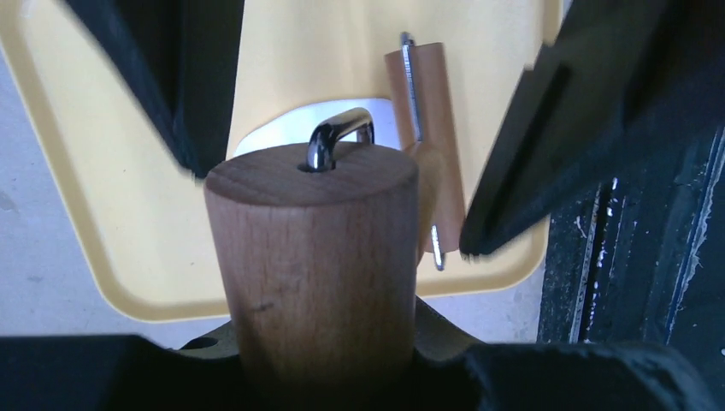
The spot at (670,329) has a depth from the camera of 0.28 m.
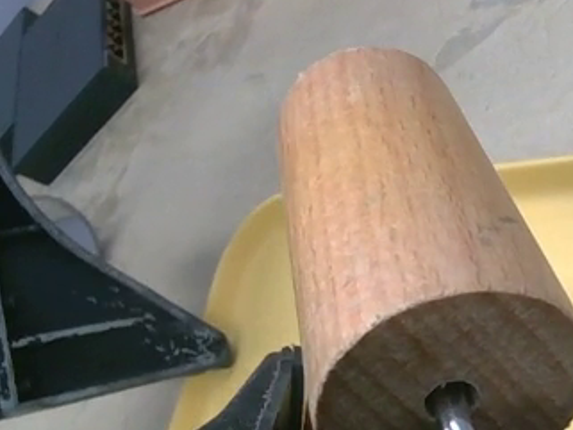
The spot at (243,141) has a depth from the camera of 0.38 m.
